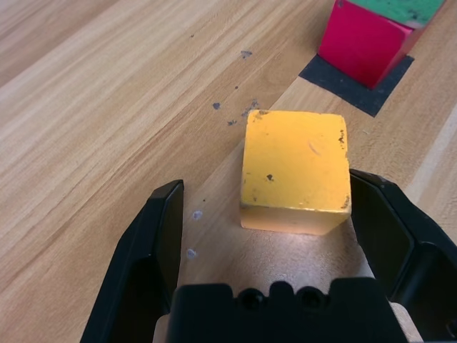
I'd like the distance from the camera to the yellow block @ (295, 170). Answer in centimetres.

9.9 cm

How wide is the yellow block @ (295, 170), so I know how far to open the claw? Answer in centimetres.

3.7 cm

